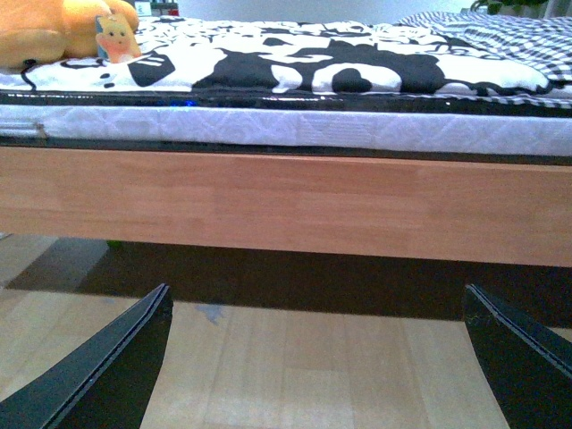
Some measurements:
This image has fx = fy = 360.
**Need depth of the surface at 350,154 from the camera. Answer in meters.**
0.499 m

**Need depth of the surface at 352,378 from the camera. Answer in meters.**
0.639 m

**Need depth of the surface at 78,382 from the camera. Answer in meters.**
0.064 m

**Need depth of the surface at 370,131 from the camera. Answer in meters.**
0.481 m

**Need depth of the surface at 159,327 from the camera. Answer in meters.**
0.089 m

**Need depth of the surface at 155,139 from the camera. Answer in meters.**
0.526 m

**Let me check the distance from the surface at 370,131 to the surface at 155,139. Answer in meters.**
0.312 m

